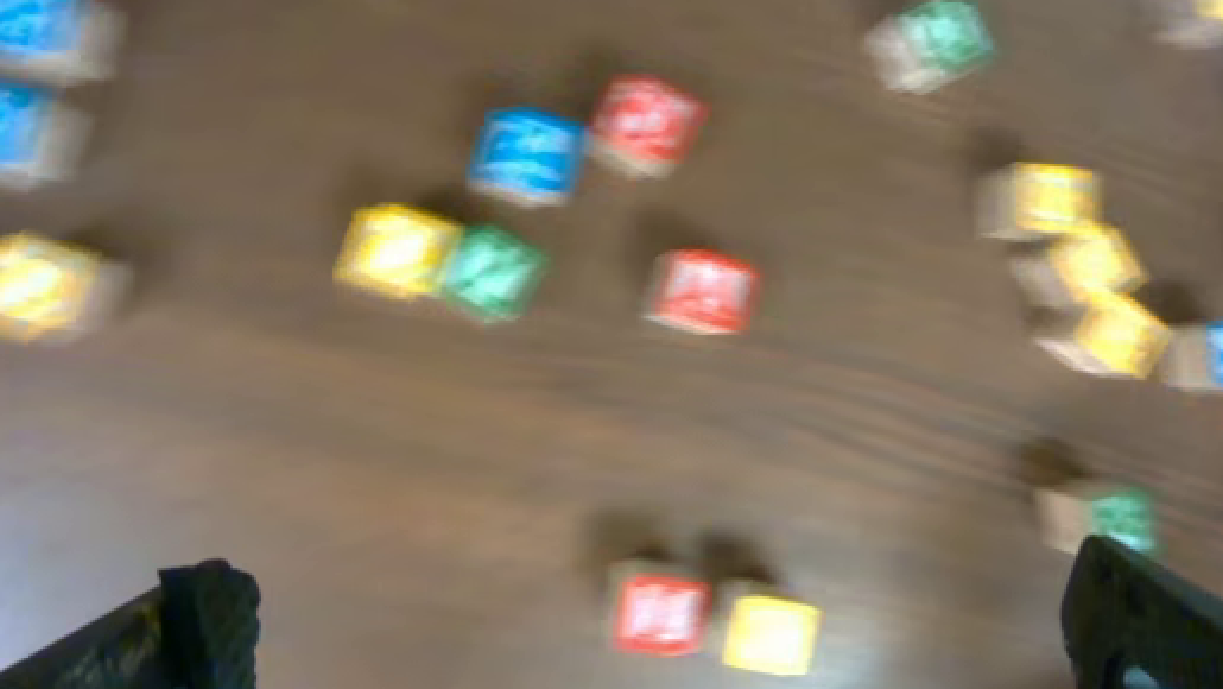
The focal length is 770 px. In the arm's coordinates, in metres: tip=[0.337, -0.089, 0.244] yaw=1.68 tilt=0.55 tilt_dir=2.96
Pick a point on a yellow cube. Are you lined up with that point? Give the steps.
Yellow cube: at (402, 241)
Spot straight below the gripper: (537, 441)
Offset right in the picture ≈ -0.057 m
Offset up in the picture ≈ 0.084 m
Picture right, in the arm's axes = (cos(yaw), sin(yaw)) = (cos(1.68), sin(1.68)) = (-0.109, 0.994)
Picture up, in the arm's axes = (-sin(yaw), cos(yaw)) = (-0.994, -0.109)
Move = offset right * picture right + offset up * picture up = -0.057 * (-0.109, 0.994) + 0.084 * (-0.994, -0.109) = (-0.077, -0.066) m
Target = tip + move = (0.337, -0.089) + (-0.077, -0.066) = (0.260, -0.155) m
Length of the move = sqrt((-0.077)^2 + (-0.066)^2) = 0.101 m
Lined up (within 0.02 m)? 0.101 >= 0.02, so no
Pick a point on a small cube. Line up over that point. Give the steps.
Small cube: at (929, 43)
Spot straight below the gripper: (537, 441)
Offset right in the picture ≈ 0.175 m
Offset up in the picture ≈ 0.184 m
Picture right, in the arm's axes = (cos(yaw), sin(yaw)) = (cos(1.68), sin(1.68)) = (-0.109, 0.994)
Picture up, in the arm's axes = (-sin(yaw), cos(yaw)) = (-0.994, -0.109)
Move = offset right * picture right + offset up * picture up = 0.175 * (-0.109, 0.994) + 0.184 * (-0.994, -0.109) = (-0.202, 0.154) m
Target = tip + move = (0.337, -0.089) + (-0.202, 0.154) = (0.135, 0.065) m
Length of the move = sqrt((-0.202)^2 + 0.154^2) = 0.254 m
Lined up before the move (within 0.02 m)? 0.254 >= 0.02, so no
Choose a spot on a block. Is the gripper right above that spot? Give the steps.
Block: at (528, 155)
Spot straight below the gripper: (537, 441)
Offset right in the picture ≈ -0.007 m
Offset up in the picture ≈ 0.120 m
Picture right, in the arm's axes = (cos(yaw), sin(yaw)) = (cos(1.68), sin(1.68)) = (-0.109, 0.994)
Picture up, in the arm's axes = (-sin(yaw), cos(yaw)) = (-0.994, -0.109)
Move = offset right * picture right + offset up * picture up = -0.007 * (-0.109, 0.994) + 0.120 * (-0.994, -0.109) = (-0.119, -0.020) m
Target = tip + move = (0.337, -0.089) + (-0.119, -0.020) = (0.218, -0.109) m
Length of the move = sqrt((-0.119)^2 + (-0.020)^2) = 0.121 m
Lined up (within 0.02 m)? 0.121 >= 0.02, so no
